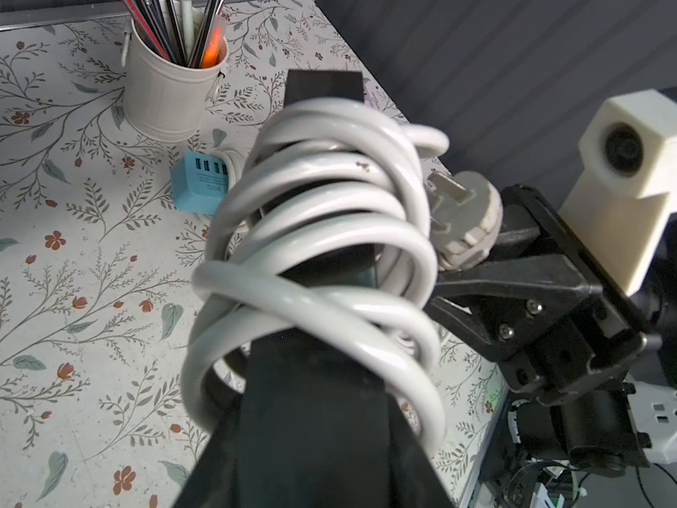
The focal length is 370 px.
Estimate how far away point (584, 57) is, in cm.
54.9
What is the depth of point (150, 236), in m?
0.386
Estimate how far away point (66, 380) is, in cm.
30.2
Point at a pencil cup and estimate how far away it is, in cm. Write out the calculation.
Position in the image: (167, 89)
Edges: (127, 80), (210, 93)
Span in pixels = sqrt((210 - 127)^2 + (93 - 80)^2) = 84 px
Physical span ≈ 8.6 cm
Distance = focal length * physical span / span in pixels = 370 * 8.6 / 84 = 37.9 cm
